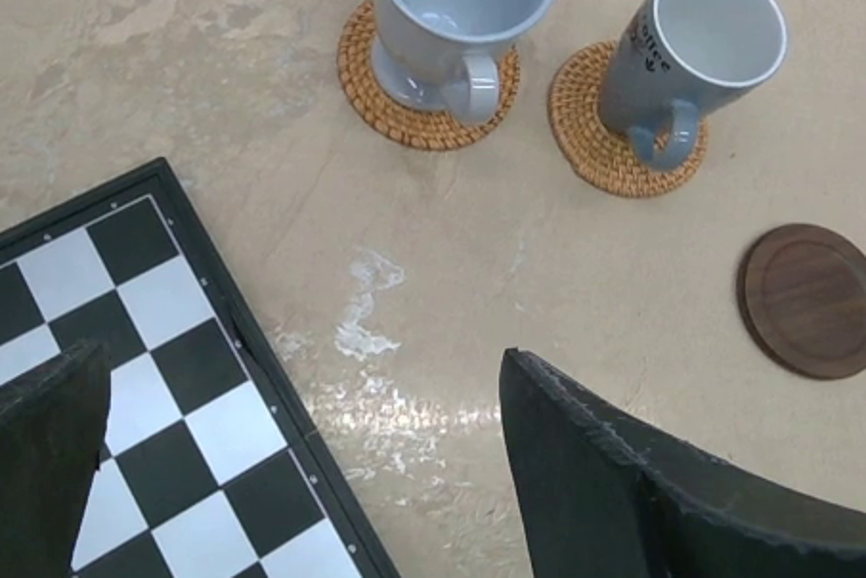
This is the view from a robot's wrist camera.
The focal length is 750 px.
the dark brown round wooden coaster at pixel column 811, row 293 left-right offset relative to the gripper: Right by 10.8 inches
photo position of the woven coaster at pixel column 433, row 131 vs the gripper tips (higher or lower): Higher
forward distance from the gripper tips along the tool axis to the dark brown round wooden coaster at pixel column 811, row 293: 6.9 inches
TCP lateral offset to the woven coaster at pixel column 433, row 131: Right by 2.4 inches
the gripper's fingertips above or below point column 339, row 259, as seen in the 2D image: Below
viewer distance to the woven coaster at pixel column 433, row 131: 16.6 inches
